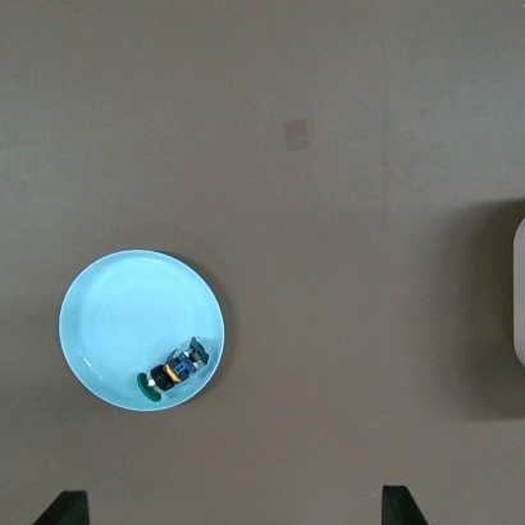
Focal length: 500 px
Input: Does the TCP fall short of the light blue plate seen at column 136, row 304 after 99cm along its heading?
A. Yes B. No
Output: B.
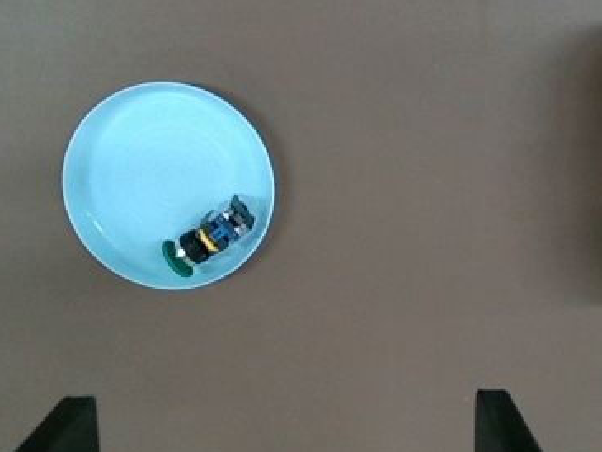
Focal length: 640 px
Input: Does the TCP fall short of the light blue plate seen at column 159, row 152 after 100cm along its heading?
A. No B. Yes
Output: A.
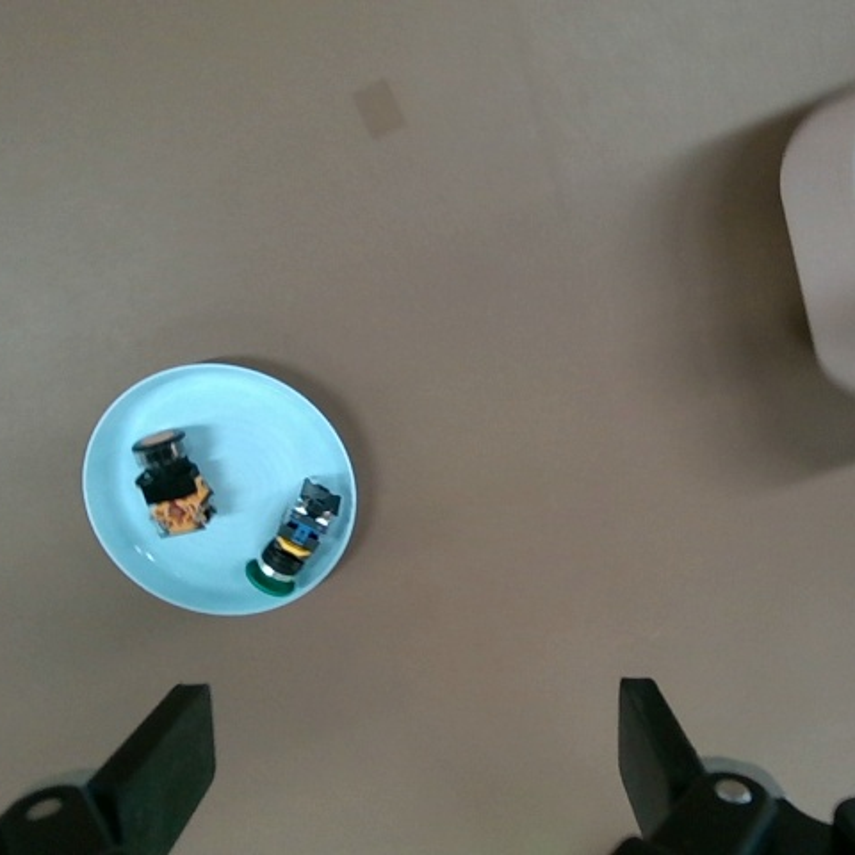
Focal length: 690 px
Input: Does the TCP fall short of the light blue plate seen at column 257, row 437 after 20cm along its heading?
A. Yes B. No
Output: A.
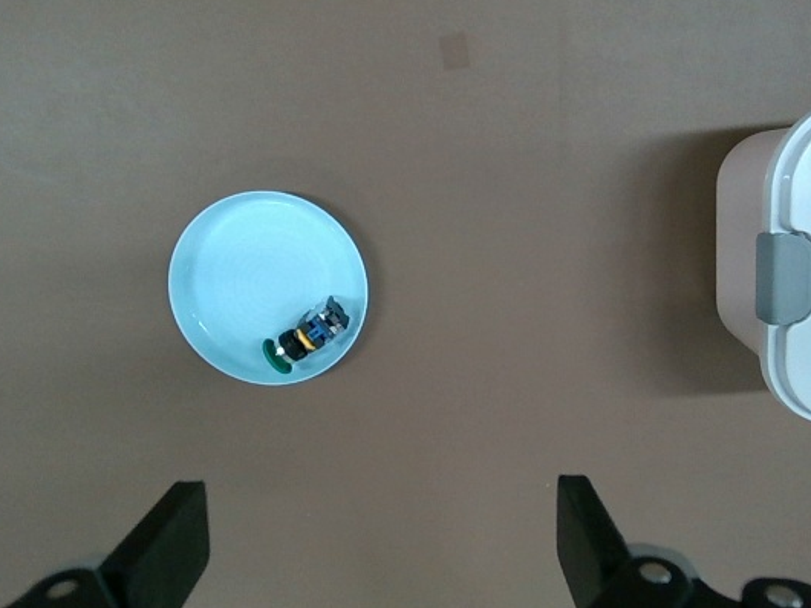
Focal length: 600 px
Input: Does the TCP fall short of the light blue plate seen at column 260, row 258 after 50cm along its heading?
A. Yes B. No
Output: B.
